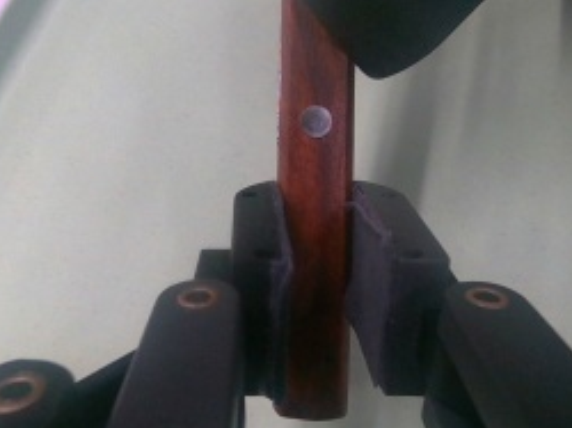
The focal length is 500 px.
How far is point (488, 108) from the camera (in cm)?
15.1
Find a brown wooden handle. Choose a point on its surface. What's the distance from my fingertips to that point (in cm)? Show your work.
Where the fingertips would meet: at (303, 251), depth ≈ 10.8 cm
Brown wooden handle: at (316, 65), depth ≈ 8.7 cm
Ahead = object depth - fingertip depth = 8.7 - 10.8 = -2.1 cm
Right of the fingertips ≈ 0.2 cm
Down from the fingertips ≈ -3.2 cm
Total distance = √(ahead² + right² + down²) = √((-2.1)² + 0.2² + (-3.2)²) = 3.8 cm
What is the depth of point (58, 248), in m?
0.157
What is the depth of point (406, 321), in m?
0.081
